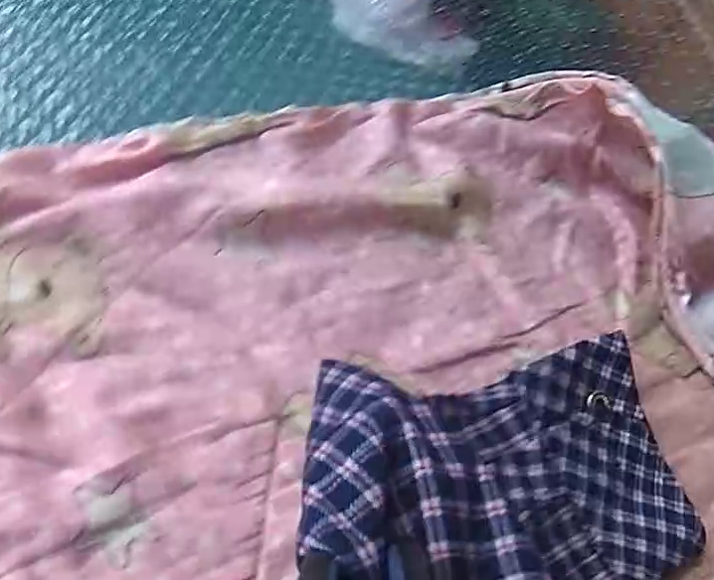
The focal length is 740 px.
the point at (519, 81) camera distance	39.5cm
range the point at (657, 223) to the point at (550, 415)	13.9cm
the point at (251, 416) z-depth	24.0cm
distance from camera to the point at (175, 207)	27.5cm
